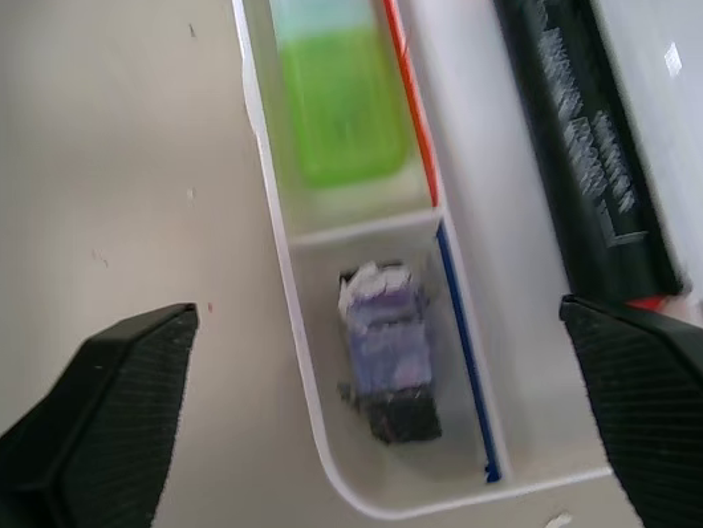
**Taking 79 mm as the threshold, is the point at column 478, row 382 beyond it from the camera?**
Yes.

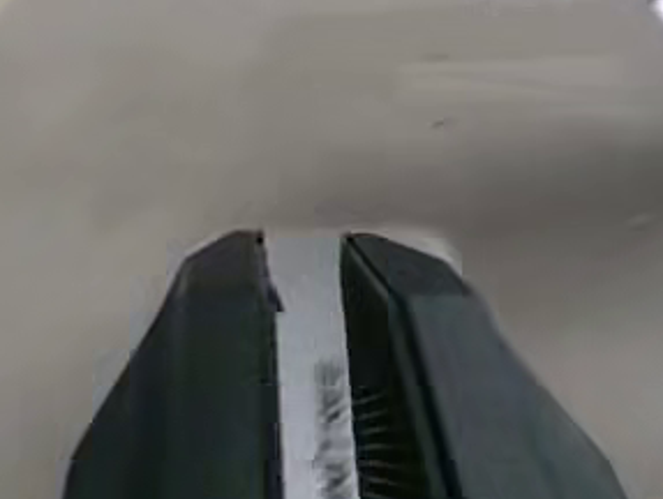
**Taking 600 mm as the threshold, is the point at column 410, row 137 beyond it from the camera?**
No.

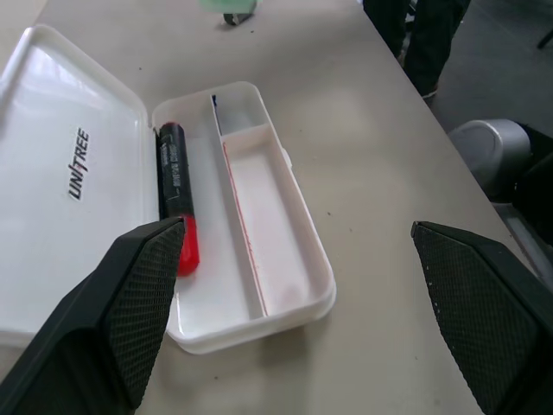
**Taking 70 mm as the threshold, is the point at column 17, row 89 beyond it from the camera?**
Yes.

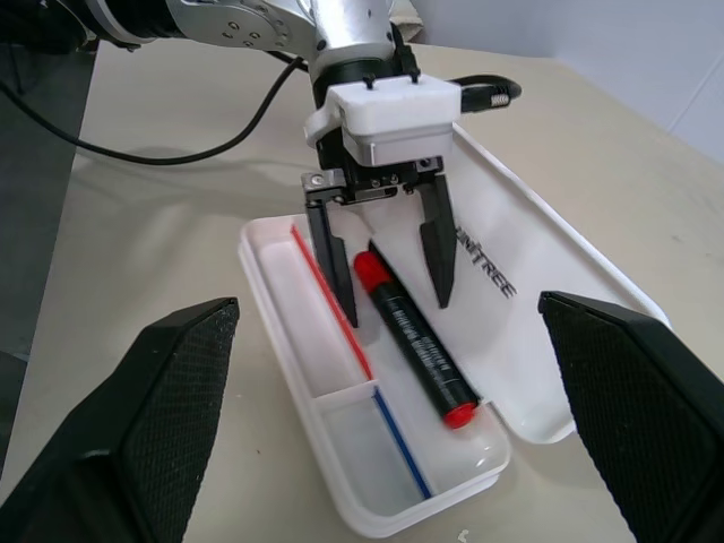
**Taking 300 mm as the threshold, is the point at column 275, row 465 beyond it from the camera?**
No.

